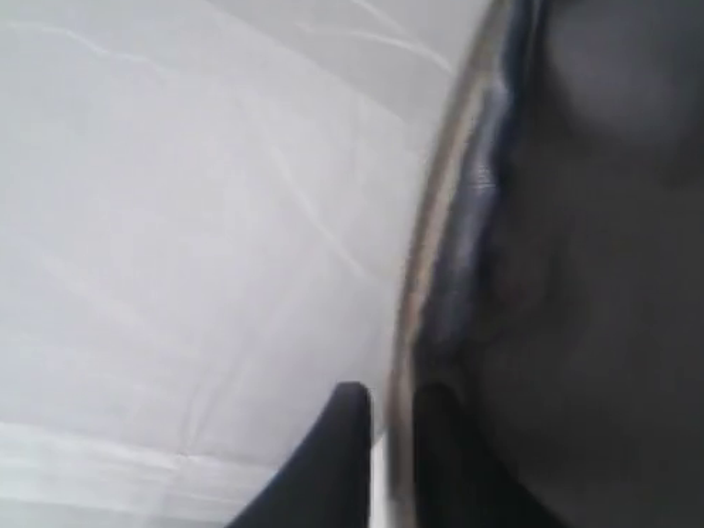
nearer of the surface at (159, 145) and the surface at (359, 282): surface at (159, 145)
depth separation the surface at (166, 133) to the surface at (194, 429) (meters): 0.101
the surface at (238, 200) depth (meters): 0.415
